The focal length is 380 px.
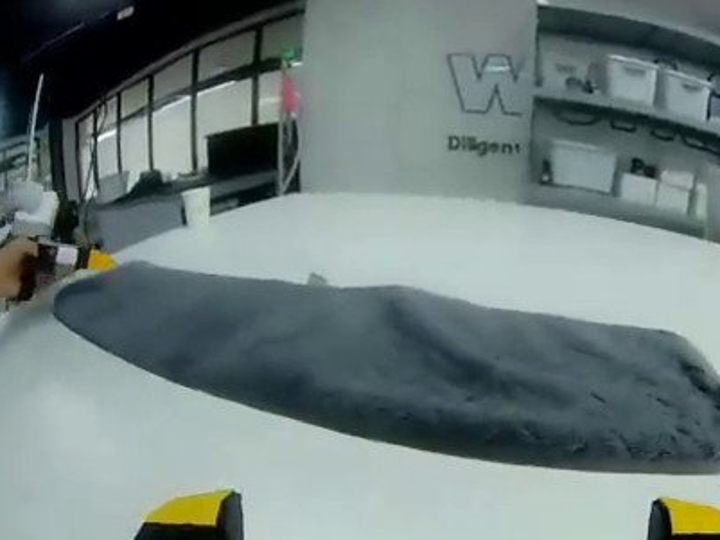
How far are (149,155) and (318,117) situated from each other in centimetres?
313.4

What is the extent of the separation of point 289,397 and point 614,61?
2.125m

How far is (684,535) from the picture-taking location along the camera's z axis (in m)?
0.049

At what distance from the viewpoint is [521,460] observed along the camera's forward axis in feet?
0.537

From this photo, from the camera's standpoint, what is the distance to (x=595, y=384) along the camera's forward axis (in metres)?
0.203

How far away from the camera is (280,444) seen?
0.632 ft

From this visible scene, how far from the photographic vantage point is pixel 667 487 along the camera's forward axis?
0.402 feet

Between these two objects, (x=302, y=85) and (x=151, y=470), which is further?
(x=302, y=85)

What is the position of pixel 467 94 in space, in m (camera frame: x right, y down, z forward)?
(0.697, -1.278, 2.428)

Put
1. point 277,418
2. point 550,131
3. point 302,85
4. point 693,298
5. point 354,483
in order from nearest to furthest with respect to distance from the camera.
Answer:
1. point 354,483
2. point 277,418
3. point 693,298
4. point 550,131
5. point 302,85

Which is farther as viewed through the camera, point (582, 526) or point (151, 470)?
point (151, 470)

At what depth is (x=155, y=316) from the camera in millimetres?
355

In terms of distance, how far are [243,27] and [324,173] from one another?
7.507ft

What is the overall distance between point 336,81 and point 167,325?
9.113 feet

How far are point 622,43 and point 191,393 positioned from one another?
9.562ft

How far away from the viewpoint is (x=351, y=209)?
3.004ft

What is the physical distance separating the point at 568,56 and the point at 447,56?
2.752 feet

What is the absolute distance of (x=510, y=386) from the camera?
0.209 metres

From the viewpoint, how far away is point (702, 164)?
1.762 metres

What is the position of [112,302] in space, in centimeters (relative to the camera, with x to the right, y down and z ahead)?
(-32.2, 2.6, 41.3)

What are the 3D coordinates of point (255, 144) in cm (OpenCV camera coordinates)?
(-101.8, -120.5, 340.5)

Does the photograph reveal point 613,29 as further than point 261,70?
No

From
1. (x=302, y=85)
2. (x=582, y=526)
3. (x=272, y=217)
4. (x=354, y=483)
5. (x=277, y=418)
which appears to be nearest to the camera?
(x=582, y=526)
